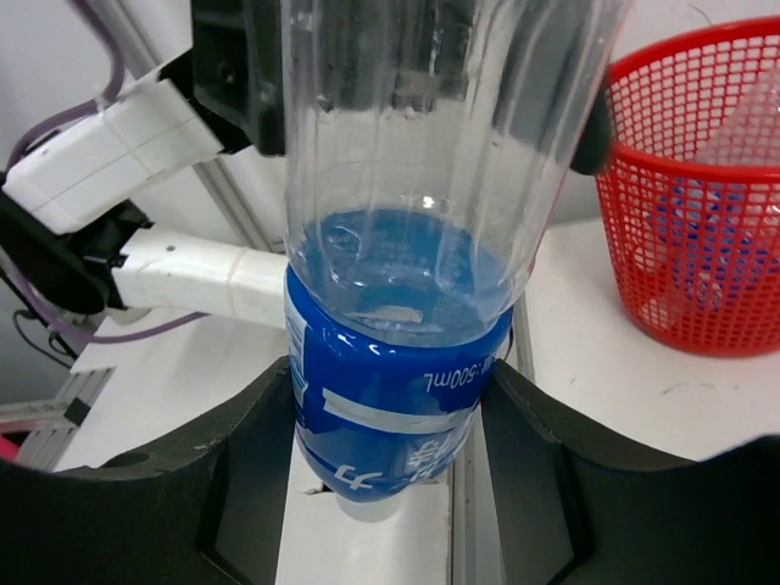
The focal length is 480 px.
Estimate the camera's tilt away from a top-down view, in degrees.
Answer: Roughly 50 deg.
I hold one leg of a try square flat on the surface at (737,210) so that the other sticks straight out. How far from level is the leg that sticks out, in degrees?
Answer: Roughly 13 deg.
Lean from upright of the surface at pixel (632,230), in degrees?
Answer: Roughly 9 deg.
